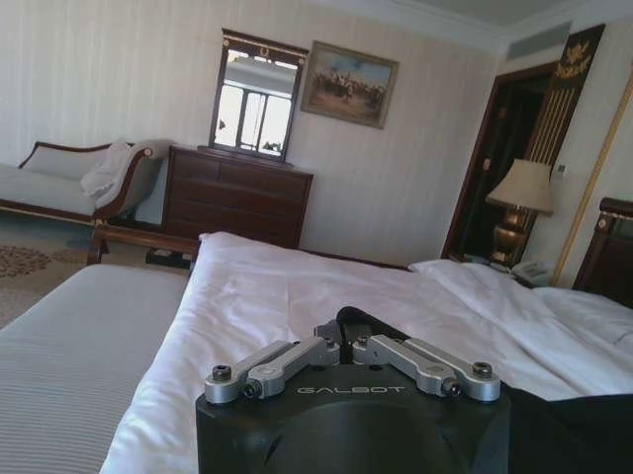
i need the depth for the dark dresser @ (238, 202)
3.21 m

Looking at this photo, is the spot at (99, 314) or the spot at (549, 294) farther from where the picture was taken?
the spot at (549, 294)

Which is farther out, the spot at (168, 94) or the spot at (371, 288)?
the spot at (168, 94)

